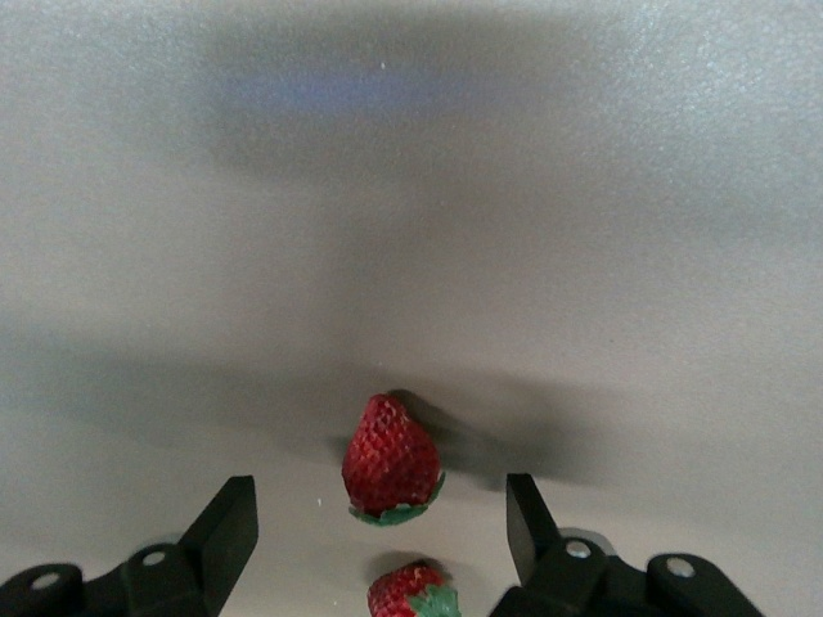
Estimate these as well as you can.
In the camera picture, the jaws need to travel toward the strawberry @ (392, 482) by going up.
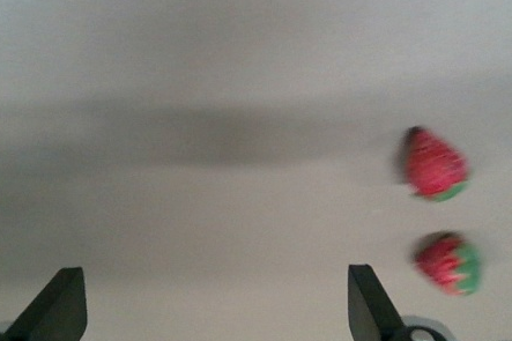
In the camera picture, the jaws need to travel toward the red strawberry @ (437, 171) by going up.
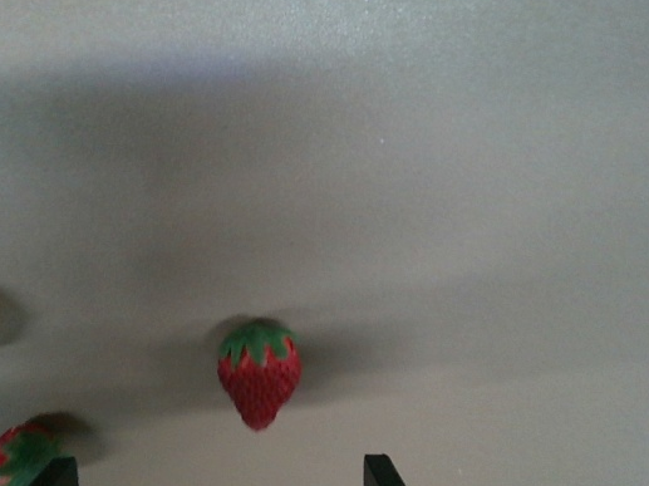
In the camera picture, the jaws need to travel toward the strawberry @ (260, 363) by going up.
